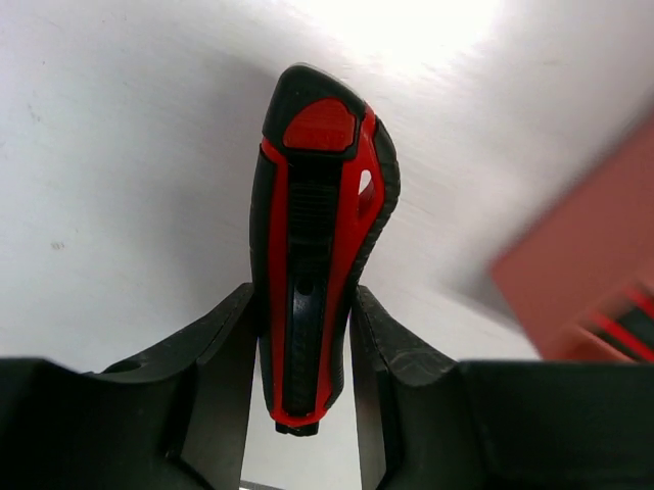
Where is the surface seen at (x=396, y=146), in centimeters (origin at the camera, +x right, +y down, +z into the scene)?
(3.1, -4.1, 16.1)

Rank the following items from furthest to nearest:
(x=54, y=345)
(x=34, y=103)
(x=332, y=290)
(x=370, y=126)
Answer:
(x=54, y=345) > (x=34, y=103) > (x=332, y=290) > (x=370, y=126)

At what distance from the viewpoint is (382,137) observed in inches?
4.09

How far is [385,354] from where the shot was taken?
83 millimetres

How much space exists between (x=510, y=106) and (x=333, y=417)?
19.1 cm

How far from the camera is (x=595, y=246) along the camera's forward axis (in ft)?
0.506

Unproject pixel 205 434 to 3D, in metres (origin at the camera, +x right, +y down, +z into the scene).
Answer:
(-0.022, 0.036, 0.077)

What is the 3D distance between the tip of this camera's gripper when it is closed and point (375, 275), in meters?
0.053

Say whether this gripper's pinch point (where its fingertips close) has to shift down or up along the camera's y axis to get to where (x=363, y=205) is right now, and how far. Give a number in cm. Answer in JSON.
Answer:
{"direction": "up", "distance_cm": 2.9}

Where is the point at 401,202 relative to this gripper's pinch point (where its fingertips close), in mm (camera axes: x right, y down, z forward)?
(41, -37, 24)

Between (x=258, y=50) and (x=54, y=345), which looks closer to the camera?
(x=258, y=50)

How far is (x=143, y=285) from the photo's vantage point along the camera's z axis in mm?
189

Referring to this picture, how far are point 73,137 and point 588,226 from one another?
207 mm

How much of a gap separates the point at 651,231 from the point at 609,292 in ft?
0.083

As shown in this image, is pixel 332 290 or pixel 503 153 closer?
pixel 332 290

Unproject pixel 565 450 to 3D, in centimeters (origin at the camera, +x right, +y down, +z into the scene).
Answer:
(1.8, 1.5, 2.9)

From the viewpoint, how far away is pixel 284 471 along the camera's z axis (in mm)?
269

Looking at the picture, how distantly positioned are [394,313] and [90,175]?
152 mm

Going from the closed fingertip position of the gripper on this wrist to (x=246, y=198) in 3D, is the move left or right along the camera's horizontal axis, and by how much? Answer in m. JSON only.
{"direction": "left", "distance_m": 0.025}

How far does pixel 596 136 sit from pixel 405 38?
0.296 ft

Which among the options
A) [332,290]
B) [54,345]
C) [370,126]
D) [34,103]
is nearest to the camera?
[370,126]

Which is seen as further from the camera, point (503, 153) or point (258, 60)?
point (503, 153)

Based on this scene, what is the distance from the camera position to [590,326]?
0.141 m

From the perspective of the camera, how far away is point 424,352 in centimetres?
8.4

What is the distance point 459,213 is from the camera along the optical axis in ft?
0.581

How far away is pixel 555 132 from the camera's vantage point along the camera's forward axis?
0.161 m
